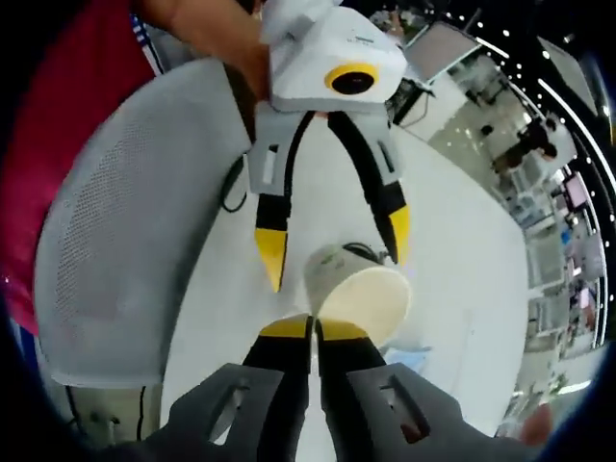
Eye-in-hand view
Check the photo: how much farther is pixel 364,200 than the cup at pixel 361,294? I need it in centimeters.
24.8
Range to pixel 474,279? I need it in centimeters.
38.8
Is pixel 385,215 at less than 10 centimeters from the camera? True or false?
False.
please estimate depth for pixel 140,231
I need it in centimeters.
18.4
